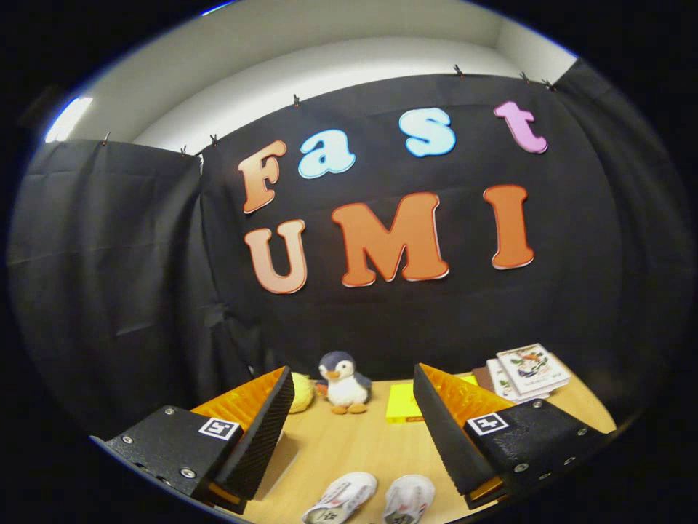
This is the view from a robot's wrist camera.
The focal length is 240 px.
Taking depth into account, the yellow book located at column 403, row 405 and the wooden table located at column 350, row 445 are 20 cm apart.
Taking depth into account, the plush penguin located at column 343, row 382 and the spot at column 201, row 177 are 130 cm apart.
Taking depth into account, the spot at column 175, row 378 and the spot at column 291, row 300 are 71 cm apart.
Taking depth into account, the spot at column 267, row 365 and the spot at column 315, row 113 are 139 cm apart.
Taking depth into account, the spot at column 528, row 310 and the spot at column 238, row 272 are 123 cm apart.
